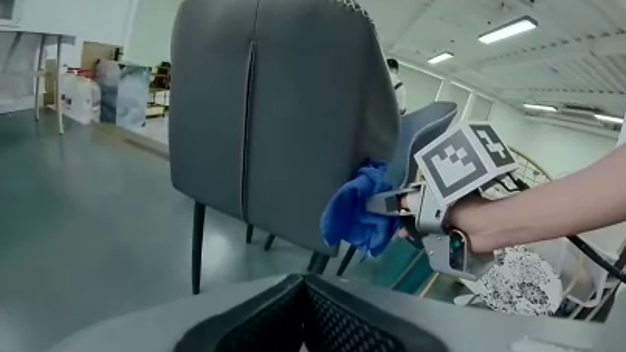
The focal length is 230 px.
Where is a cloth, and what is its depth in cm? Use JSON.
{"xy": [347, 220], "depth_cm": 34.2}
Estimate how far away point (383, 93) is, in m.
0.298
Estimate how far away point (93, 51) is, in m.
2.148
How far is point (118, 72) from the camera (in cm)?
219.3
